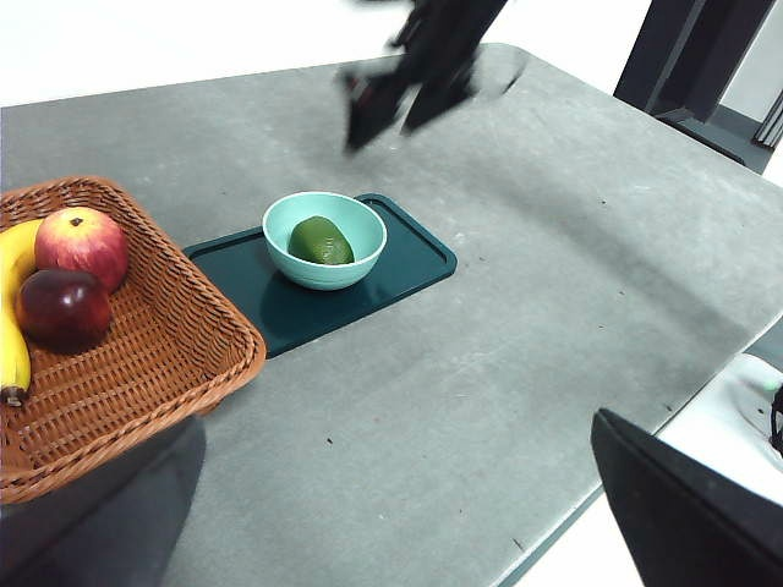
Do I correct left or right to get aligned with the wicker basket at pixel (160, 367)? left
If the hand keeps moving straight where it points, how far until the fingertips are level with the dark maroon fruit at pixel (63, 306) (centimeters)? 27.5
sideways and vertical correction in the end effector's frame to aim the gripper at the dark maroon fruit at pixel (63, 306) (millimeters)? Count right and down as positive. (-248, 81)
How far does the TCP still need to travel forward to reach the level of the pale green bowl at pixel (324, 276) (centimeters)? 39.0
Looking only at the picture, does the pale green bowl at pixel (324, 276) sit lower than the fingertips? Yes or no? no
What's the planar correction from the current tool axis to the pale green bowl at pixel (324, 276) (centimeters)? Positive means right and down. (-7.3, 9.7)
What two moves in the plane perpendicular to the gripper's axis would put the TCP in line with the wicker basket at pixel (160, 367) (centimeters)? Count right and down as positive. (-19.3, 14.0)
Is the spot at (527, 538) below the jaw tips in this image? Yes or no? yes
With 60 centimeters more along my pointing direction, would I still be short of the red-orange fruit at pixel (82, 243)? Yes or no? no
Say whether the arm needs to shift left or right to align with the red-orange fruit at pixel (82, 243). left
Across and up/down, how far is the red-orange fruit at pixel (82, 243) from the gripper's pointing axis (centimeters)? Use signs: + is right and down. (-25.4, 4.7)
